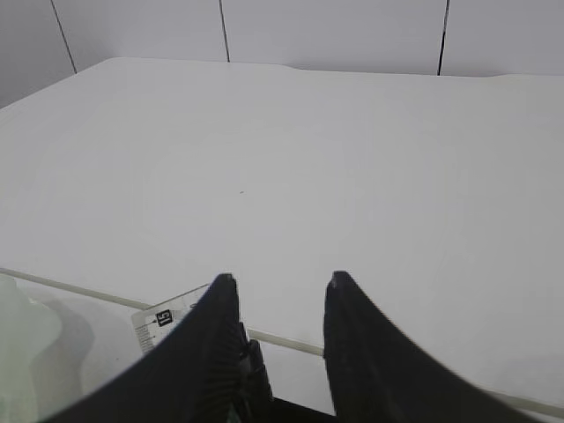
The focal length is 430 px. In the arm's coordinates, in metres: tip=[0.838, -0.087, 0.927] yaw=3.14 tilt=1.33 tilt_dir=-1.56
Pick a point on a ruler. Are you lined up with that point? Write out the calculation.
Ruler: pixel (153, 323)
Where the gripper would land if lowered straight down: (290, 405)
Error right in the image ~ -0.048 m
Error up in the image ~ 0.016 m
Image right, in the arm's axes = (cos(yaw), sin(yaw)) = (cos(3.14), sin(3.14)) = (-1.000, 0.002)
Image up, in the arm's axes = (-sin(yaw), cos(yaw)) = (-0.002, -1.000)
Move = error right * image right + error up * image up = -0.048 * (-1.000, 0.002) + 0.016 * (-0.002, -1.000) = (0.048, -0.016) m
Target = tip + move = (0.838, -0.087) + (0.048, -0.016) = (0.886, -0.103) m
Length of the move = sqrt(0.048**2 + (-0.016)**2) = 0.051 m
Lined up (within 0.02 m)? 0.051 >= 0.02, so no
